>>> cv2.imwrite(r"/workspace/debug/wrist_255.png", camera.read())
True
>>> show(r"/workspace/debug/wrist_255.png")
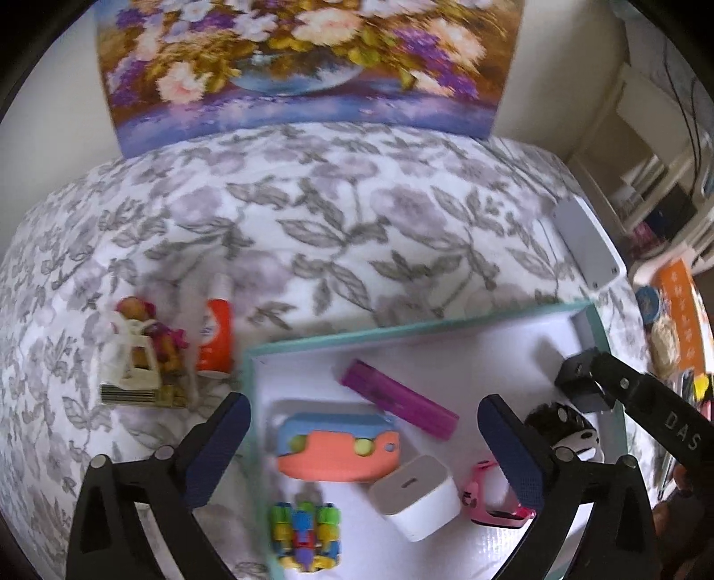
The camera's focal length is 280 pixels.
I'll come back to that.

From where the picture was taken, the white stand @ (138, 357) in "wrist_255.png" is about 14.2 centimetres away.
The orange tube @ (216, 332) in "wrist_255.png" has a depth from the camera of 16.3 centimetres.
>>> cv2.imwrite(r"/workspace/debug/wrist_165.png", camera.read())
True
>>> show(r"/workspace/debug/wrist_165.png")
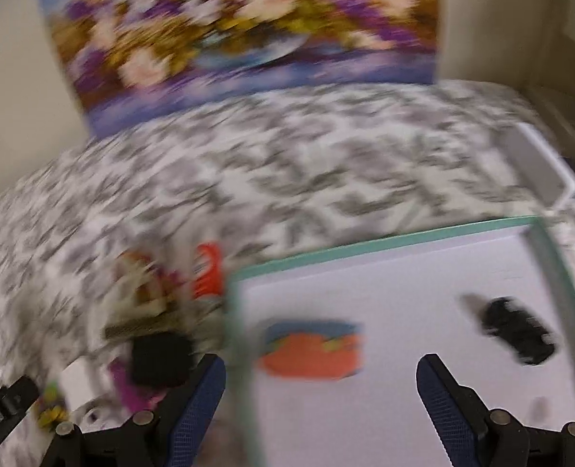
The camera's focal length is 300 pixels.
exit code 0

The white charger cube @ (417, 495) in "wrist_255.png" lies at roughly 11.3 centimetres from the camera.
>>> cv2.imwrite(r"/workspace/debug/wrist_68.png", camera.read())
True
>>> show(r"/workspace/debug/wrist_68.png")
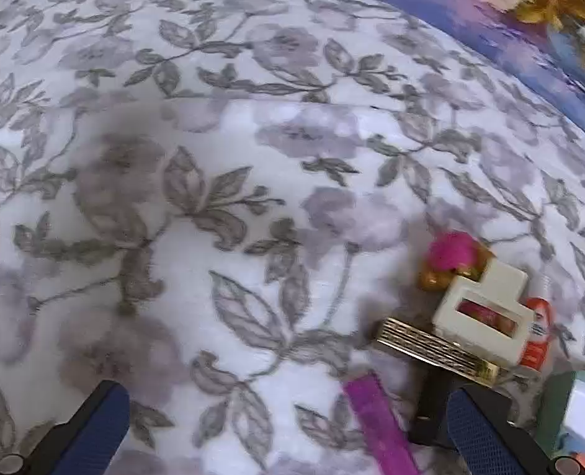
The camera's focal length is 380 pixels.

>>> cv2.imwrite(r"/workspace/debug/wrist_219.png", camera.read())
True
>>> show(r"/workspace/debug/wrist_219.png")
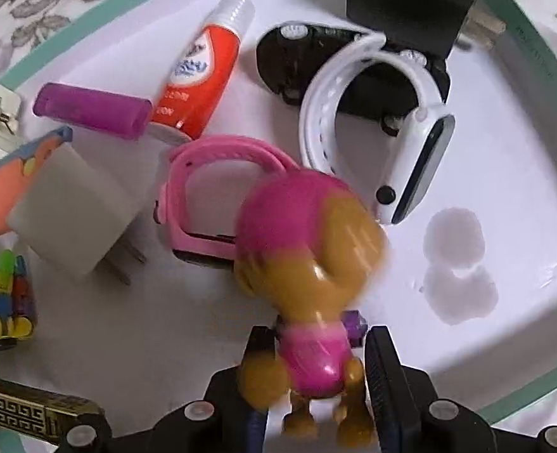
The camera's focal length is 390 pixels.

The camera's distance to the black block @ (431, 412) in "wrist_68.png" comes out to 17.7 centimetres.
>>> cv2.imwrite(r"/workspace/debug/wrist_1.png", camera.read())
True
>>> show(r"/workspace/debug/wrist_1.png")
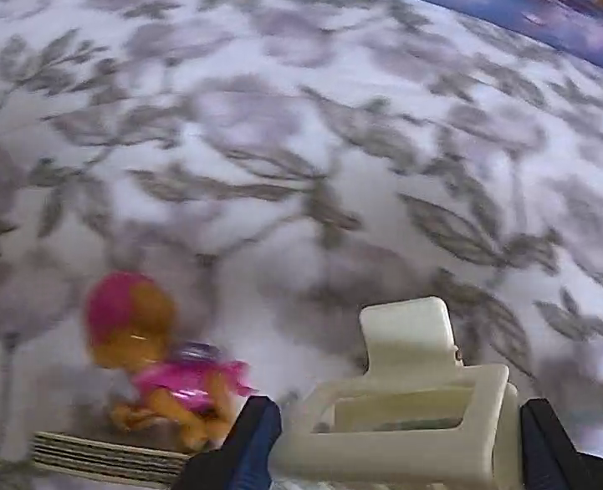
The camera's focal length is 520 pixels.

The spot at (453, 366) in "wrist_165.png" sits 18.0 centimetres from the camera.
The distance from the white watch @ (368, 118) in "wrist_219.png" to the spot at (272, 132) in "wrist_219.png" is 4.0 centimetres.
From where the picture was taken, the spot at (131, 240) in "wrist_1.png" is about 23.8 centimetres away.
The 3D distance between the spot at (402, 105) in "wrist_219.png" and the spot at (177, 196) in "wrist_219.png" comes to 9.1 centimetres.
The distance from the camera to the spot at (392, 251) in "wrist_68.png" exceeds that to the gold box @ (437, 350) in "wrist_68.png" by 4.3 centimetres.
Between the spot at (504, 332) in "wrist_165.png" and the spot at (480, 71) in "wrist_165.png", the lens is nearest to the spot at (504, 332) in "wrist_165.png".
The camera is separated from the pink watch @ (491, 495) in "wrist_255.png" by 14.8 centimetres.
